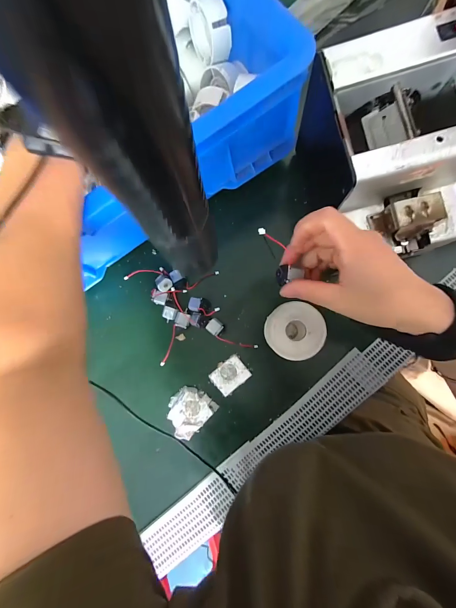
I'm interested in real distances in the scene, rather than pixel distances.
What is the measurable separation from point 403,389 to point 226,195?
0.456 metres

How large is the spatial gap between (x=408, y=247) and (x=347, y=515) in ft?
0.826

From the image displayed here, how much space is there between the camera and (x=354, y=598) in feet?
0.485

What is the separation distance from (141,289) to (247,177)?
0.210m

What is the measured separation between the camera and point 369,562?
0.163 metres

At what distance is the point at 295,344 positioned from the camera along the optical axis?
0.969 ft

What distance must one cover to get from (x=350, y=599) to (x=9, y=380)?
0.748 ft

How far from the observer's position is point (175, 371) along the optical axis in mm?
372

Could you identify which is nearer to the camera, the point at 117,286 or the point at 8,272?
the point at 8,272

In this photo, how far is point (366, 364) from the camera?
0.341 meters

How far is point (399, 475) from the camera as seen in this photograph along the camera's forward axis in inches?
8.45

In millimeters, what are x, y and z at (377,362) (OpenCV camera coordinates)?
(188, 74, 340)

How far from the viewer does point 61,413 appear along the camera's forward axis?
0.563 ft

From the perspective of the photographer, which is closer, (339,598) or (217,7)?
(339,598)

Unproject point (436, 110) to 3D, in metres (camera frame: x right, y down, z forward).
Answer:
(0.210, -0.196, 0.272)

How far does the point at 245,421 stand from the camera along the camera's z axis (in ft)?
1.167

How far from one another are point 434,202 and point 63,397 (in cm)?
34.9

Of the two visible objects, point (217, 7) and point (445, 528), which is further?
point (217, 7)

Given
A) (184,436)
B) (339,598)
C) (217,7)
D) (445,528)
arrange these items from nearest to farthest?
(339,598) → (445,528) → (217,7) → (184,436)

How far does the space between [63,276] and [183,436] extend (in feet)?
0.838

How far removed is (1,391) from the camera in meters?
0.154

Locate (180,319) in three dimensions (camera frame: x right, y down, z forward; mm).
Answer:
(-63, 20, 362)

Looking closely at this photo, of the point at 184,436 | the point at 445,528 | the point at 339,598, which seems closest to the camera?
the point at 339,598
